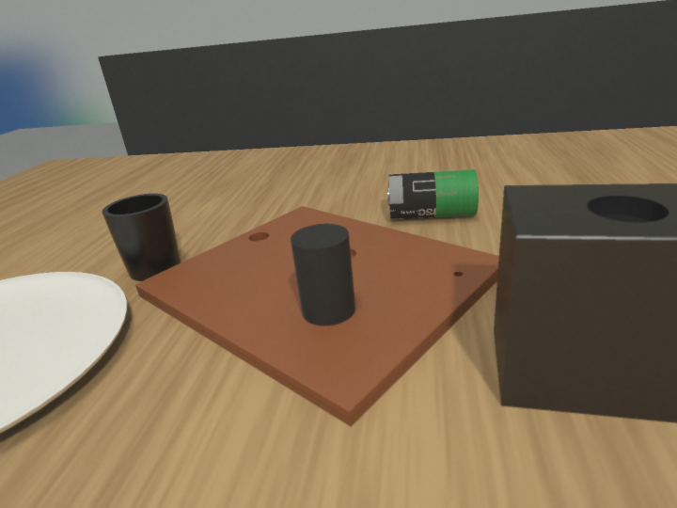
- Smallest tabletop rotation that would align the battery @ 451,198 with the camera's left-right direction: 6°
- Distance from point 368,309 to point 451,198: 129 millimetres
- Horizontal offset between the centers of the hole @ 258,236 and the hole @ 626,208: 214 millimetres
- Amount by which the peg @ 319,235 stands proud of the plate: 41 millimetres
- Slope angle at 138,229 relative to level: 87°
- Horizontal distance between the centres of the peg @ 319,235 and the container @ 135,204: 142 millimetres
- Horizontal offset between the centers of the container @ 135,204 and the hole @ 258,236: 71 millimetres
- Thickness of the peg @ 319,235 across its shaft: 27 millimetres
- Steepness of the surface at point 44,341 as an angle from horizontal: 0°
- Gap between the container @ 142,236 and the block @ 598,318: 198 millimetres
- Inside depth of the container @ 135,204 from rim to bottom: 42 millimetres
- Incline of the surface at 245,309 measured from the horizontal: 0°
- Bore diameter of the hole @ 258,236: 14 millimetres
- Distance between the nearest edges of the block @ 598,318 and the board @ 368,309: 17 millimetres
